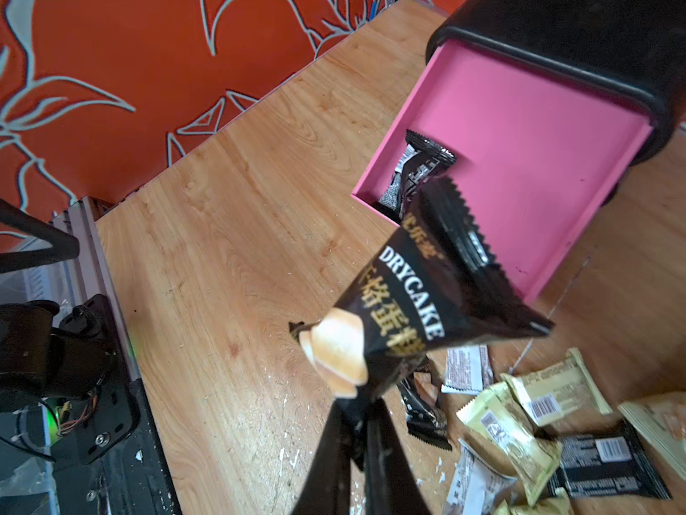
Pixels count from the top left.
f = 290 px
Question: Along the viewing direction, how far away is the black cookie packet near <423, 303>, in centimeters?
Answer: 6.9

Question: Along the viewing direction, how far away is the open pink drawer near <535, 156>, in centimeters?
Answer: 23.0

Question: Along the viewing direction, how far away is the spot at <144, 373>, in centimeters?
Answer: 38.4

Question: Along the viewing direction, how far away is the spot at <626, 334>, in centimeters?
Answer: 27.4

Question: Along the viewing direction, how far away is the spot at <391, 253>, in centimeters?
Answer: 7.7

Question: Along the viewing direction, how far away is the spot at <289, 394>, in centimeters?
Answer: 33.2

